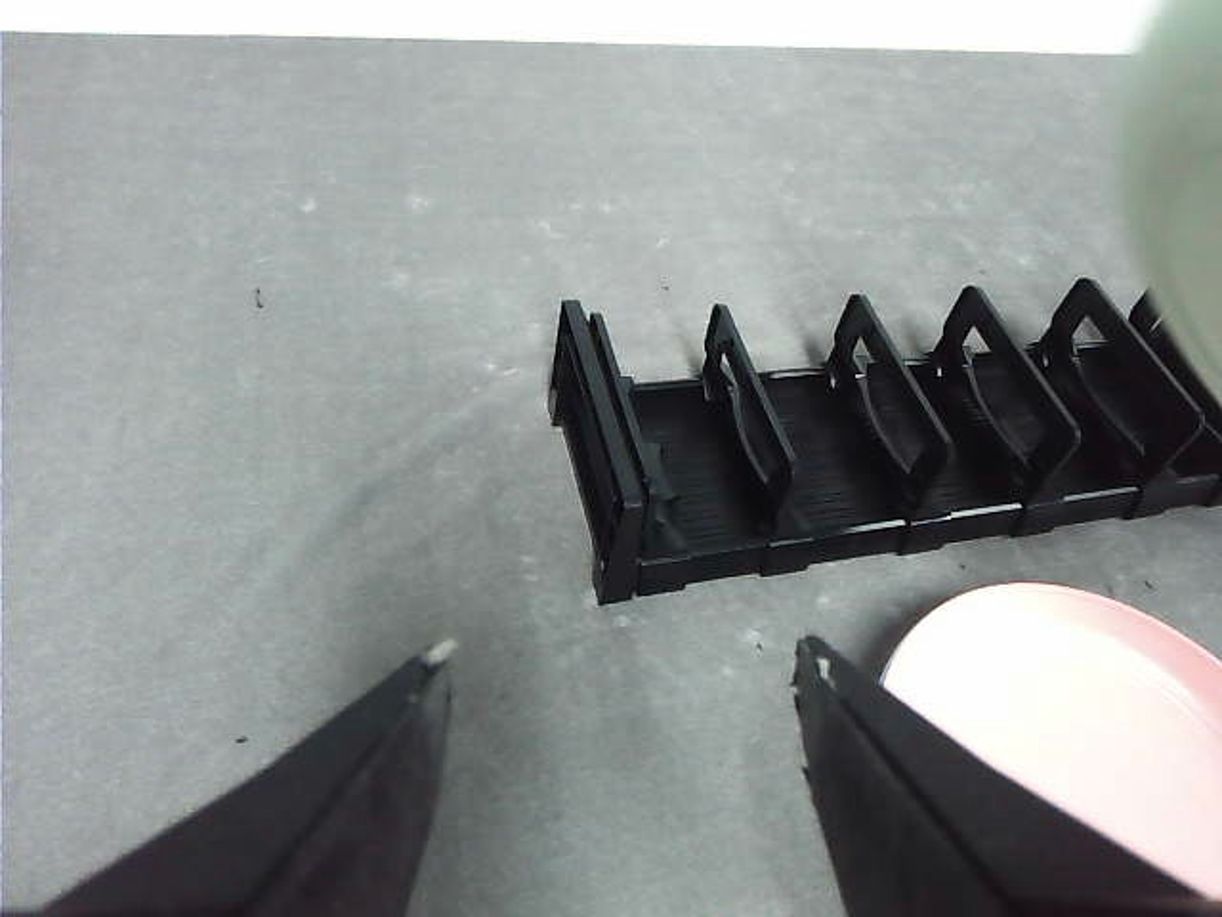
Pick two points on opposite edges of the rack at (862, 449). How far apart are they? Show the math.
Physical size ≈ 12.6 cm
Opposite edges: (866, 298), (907, 550)
Size in pixels = √((907 - 866)² + (550 - 298)²) = 255 px
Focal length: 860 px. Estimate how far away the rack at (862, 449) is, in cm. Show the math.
Distance from the camera = focal length × physical size / size in pixels = 860 × 12.6 / 255 = 42.5 cm
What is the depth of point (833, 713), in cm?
10.0
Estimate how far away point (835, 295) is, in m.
0.558
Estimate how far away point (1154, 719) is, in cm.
39.9
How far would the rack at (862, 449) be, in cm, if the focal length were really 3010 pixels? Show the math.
Distance from the camera = focal length × physical size / size in pixels = 3010 × 12.6 / 255 = 148.7 cm
